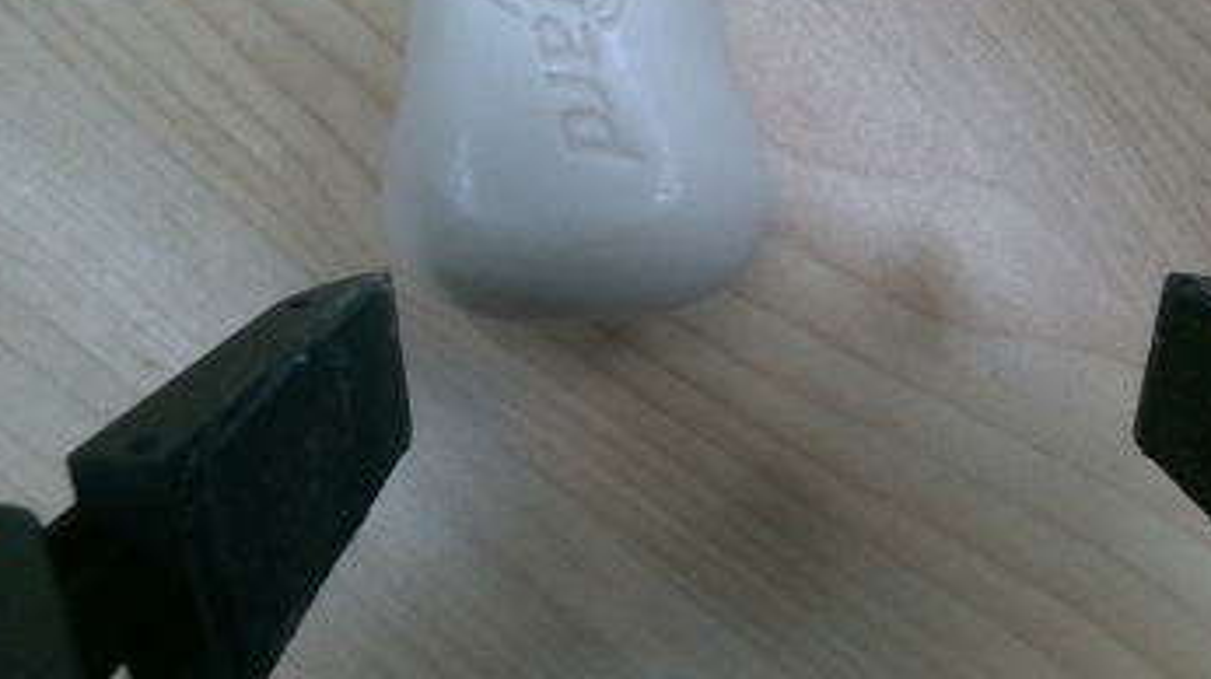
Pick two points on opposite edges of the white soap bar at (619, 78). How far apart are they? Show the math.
True span ≈ 4.2 cm
Edges: (404, 78), (736, 78)
Span in the image = 736 − 404 = 332 px
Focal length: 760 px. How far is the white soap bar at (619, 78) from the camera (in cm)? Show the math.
Distance from the camera = focal length × true span / span in the image = 760 × 4.2 / 332 = 9.6 cm
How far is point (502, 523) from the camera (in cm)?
12.4
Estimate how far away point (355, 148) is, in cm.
11.7
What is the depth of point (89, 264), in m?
0.117
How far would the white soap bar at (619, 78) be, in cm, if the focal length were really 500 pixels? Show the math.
Distance from the camera = focal length × true span / span in the image = 500 × 4.2 / 332 = 6.3 cm
